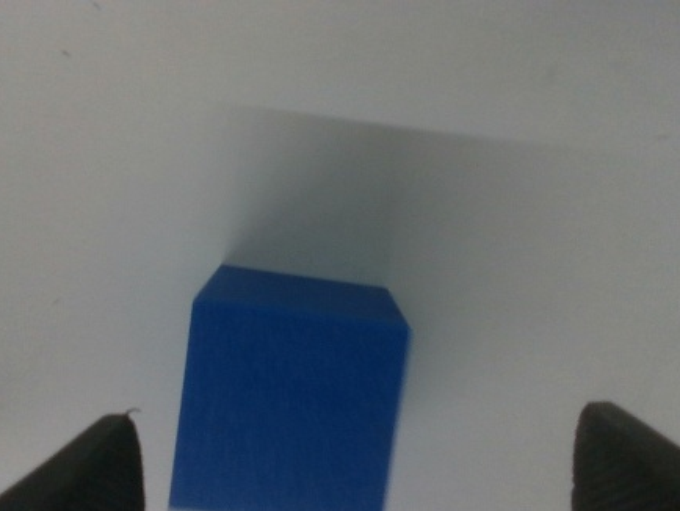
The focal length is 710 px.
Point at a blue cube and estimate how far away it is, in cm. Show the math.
Location: (293, 398)
Edge pixels: (184, 379), (400, 406)
Size in pixels = sqrt((400 - 184)^2 + (406 - 379)^2) = 218 px
Actual size: about 5.2 cm
Distance = focal length * actual size / size in pixels = 710 * 5.2 / 218 = 16.9 cm
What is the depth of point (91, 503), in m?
0.099
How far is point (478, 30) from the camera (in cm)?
19.8
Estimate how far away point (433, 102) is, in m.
0.201
